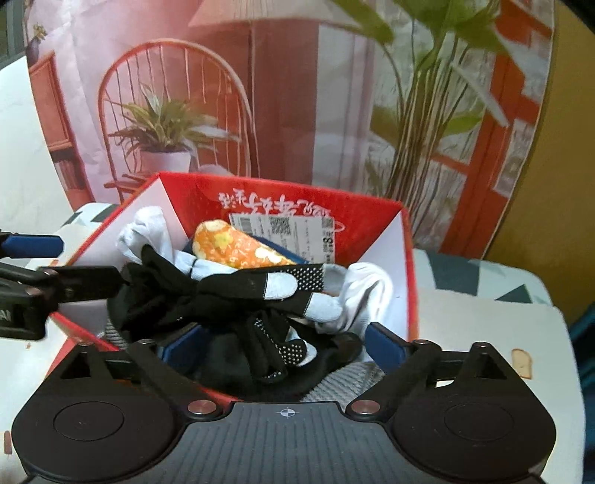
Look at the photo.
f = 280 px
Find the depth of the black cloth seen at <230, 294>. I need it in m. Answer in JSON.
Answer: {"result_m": 0.212}
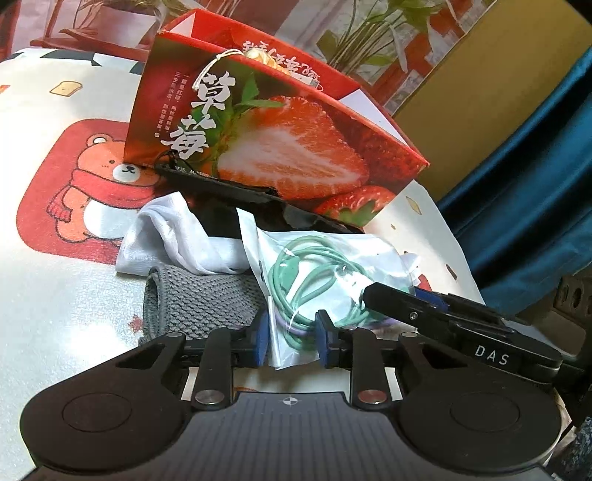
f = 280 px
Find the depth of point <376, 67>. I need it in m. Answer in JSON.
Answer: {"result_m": 0.556}
